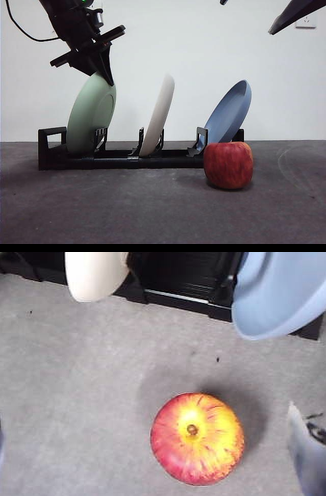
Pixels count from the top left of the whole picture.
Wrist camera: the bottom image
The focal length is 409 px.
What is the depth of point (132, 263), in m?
0.36
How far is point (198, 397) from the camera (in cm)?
32.0
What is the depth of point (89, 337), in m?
0.43
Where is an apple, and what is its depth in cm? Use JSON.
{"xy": [197, 438], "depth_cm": 30.8}
